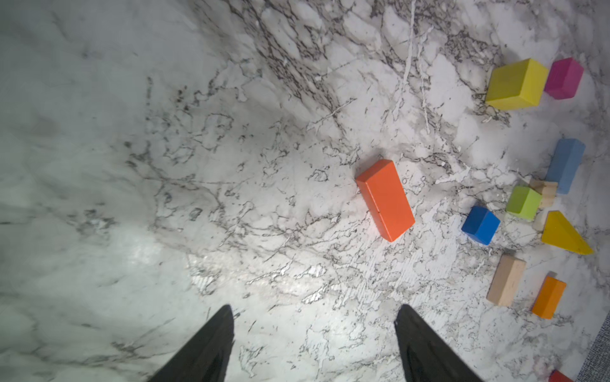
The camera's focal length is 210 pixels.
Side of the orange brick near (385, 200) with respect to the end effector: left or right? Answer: right
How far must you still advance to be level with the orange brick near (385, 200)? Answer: 92 millimeters
